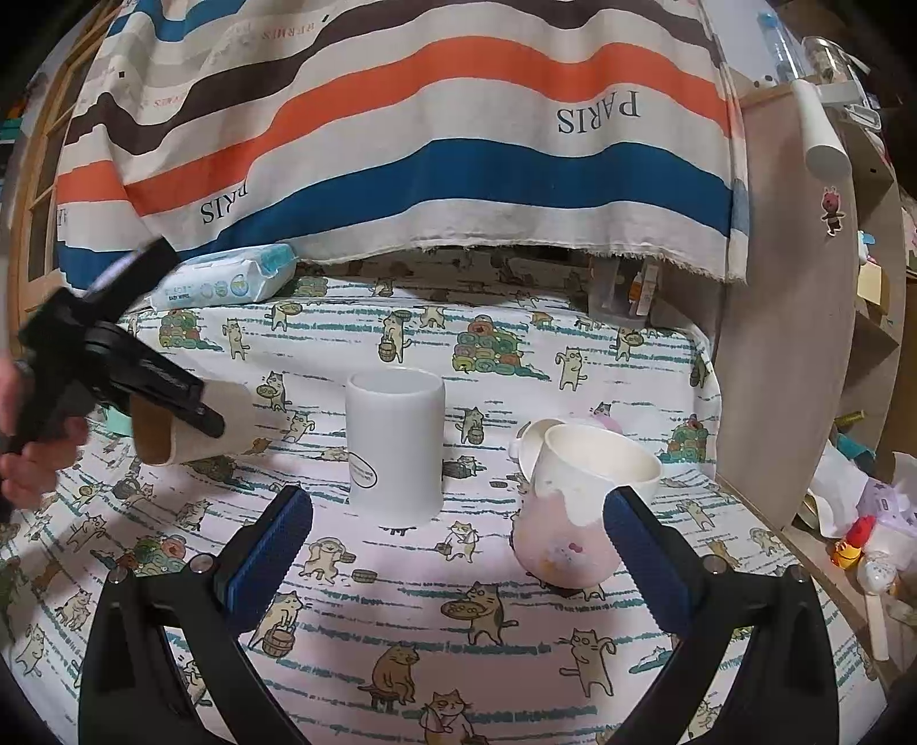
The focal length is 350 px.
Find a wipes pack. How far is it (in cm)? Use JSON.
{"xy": [240, 275], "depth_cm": 33.5}
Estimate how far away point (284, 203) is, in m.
0.373
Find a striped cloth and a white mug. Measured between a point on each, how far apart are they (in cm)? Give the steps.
Striped cloth: at (342, 130), depth ≈ 31.9 cm
White mug: at (393, 407), depth ≈ 23.1 cm
Gap in the image plane ≈ 33.0 cm
Depth gap = 31.9 − 23.1 = 8.8 cm
Total distance = √(gap in the image plane² + depth gap²) = √(33.0² + 8.8²) = 34.2 cm
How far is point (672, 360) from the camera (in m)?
0.387
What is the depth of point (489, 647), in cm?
15.9
